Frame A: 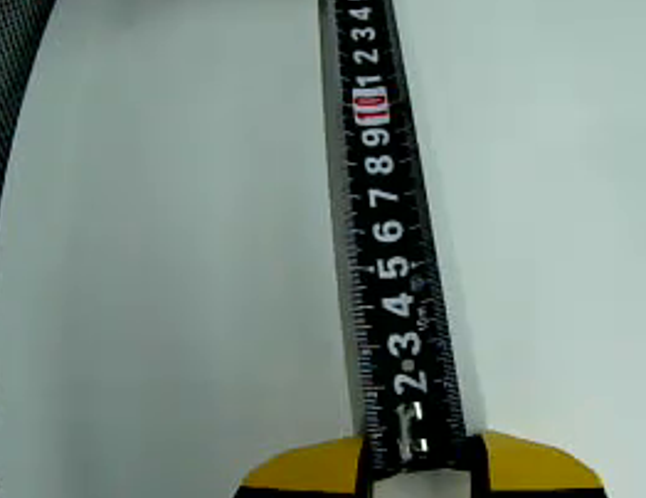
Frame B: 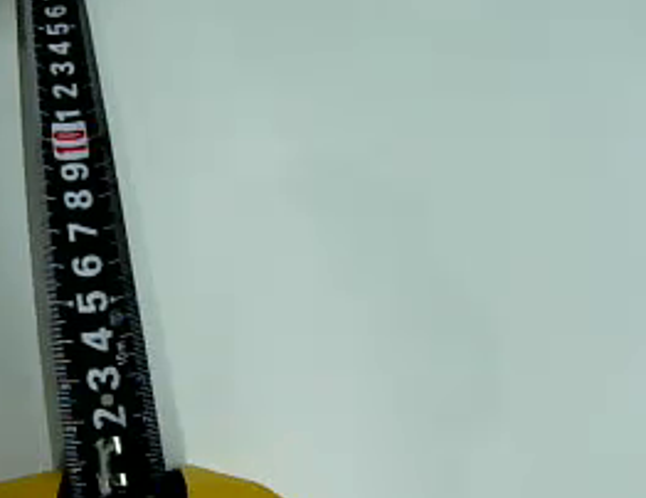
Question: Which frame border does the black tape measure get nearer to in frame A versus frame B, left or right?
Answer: Right.

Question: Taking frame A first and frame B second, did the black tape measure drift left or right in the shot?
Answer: Left.

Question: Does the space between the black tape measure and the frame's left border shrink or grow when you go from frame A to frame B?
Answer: Shrink.

